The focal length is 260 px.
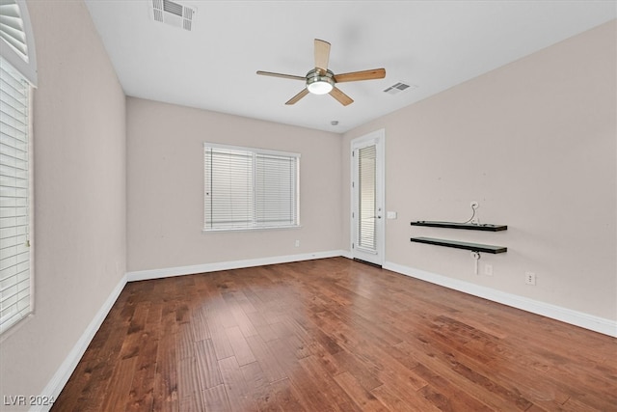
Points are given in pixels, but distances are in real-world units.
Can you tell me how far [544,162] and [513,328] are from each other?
1738mm

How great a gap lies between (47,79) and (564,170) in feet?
13.9

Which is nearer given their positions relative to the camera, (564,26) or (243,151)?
(564,26)

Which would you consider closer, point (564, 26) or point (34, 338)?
point (34, 338)

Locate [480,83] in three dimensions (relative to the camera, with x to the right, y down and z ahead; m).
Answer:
(2.18, -1.55, 3.28)

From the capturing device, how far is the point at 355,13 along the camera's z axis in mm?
2193

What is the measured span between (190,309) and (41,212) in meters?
1.83

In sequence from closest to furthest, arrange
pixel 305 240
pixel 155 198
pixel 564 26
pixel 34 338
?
pixel 34 338 < pixel 564 26 < pixel 155 198 < pixel 305 240

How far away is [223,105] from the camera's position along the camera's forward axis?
166 inches

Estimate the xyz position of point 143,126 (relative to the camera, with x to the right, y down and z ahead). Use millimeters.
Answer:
(-2529, -1209, 3949)

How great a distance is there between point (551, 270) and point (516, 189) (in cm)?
92

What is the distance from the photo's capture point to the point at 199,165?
14.2 feet

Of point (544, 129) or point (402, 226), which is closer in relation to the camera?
point (544, 129)

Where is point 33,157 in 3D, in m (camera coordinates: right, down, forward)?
(-1.42, -0.25, 1.33)

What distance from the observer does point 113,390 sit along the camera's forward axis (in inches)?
63.1

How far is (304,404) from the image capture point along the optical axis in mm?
1488

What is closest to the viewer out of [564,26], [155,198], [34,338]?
[34,338]

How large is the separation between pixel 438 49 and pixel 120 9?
2992 mm

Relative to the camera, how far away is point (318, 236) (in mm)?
5562

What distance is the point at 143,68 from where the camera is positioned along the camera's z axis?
308 centimetres

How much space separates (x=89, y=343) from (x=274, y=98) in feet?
11.6

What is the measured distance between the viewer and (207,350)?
2.05 m

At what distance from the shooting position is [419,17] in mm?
2258
